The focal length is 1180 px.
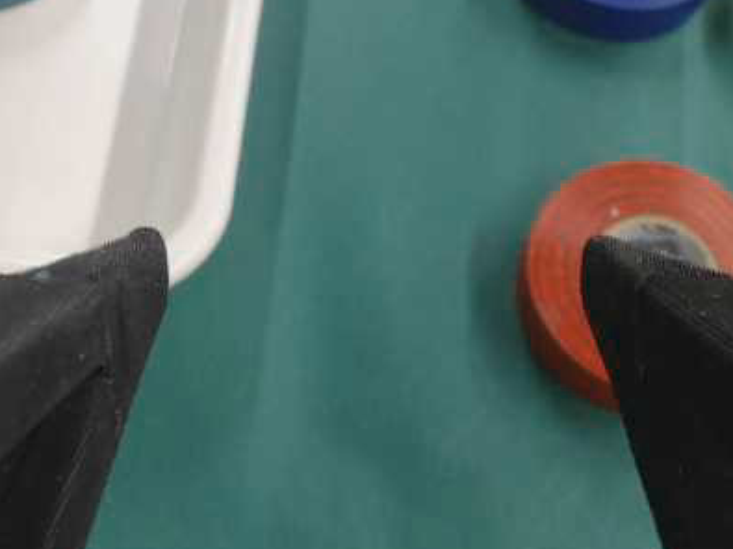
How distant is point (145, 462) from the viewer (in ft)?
1.029

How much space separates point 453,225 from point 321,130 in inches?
1.98

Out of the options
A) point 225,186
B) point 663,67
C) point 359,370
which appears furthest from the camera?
point 663,67

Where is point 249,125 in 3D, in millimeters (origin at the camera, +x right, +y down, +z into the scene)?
(-36, -46, 359)

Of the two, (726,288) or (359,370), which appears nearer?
(726,288)

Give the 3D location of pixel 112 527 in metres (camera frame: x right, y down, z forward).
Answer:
(-0.065, 0.065, 0.306)

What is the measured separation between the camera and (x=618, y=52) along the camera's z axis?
15.23 inches

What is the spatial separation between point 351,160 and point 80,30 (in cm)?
9.5

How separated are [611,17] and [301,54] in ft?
0.330

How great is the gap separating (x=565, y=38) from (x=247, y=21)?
0.116 meters

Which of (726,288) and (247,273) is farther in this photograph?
(247,273)

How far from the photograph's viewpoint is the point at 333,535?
12.27 inches

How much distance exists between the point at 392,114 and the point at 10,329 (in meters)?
0.262

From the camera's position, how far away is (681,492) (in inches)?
5.31

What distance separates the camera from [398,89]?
0.371m

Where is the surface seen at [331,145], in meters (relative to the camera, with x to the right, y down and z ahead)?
(-0.011, -0.039, 0.360)

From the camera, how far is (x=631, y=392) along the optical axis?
14.8cm

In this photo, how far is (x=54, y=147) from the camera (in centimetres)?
34.8

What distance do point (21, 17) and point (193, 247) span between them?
117 mm

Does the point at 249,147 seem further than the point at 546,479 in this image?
Yes

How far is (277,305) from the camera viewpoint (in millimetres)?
336

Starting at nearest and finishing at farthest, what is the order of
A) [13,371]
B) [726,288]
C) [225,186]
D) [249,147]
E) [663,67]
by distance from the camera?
[13,371]
[726,288]
[225,186]
[249,147]
[663,67]

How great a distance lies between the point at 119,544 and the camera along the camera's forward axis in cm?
30.4
